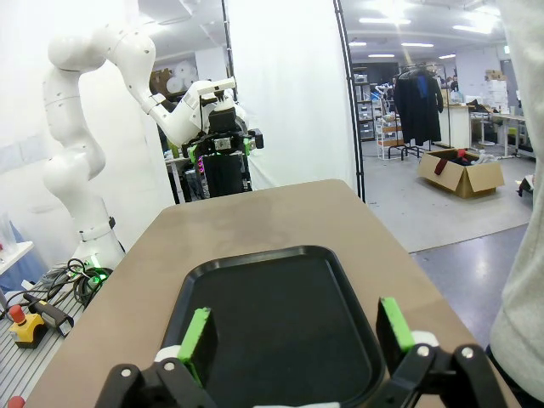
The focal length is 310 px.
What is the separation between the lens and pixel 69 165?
2.126 ft

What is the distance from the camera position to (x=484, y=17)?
3.744 meters

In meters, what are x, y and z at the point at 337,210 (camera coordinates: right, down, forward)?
(0.159, -0.006, 0.724)

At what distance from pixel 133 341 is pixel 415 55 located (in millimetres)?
6557

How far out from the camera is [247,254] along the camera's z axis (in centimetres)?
56.2

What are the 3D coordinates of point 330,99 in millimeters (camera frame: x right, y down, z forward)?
(471, -910, 2316)

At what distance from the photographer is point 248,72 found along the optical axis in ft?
7.523

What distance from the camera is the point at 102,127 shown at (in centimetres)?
163.3

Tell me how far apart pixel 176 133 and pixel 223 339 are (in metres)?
0.483

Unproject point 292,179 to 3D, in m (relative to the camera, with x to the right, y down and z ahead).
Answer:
(0.174, -0.274, 2.516)

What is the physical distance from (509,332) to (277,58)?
241.0cm

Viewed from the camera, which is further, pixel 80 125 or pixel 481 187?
pixel 481 187

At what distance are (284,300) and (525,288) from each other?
1.158 feet

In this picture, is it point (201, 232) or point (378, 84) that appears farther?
point (378, 84)

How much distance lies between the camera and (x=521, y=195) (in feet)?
8.643

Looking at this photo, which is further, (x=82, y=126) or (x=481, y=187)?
(x=481, y=187)

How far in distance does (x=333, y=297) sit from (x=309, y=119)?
7.031 feet

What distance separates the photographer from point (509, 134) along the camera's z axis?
4.325m

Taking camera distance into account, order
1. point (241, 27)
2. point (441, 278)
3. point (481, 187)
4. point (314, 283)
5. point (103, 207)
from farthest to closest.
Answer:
point (481, 187)
point (241, 27)
point (441, 278)
point (103, 207)
point (314, 283)

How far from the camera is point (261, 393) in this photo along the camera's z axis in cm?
28.9

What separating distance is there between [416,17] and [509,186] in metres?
3.561

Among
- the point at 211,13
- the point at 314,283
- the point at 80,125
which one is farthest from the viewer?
the point at 211,13

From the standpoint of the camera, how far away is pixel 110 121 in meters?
1.630
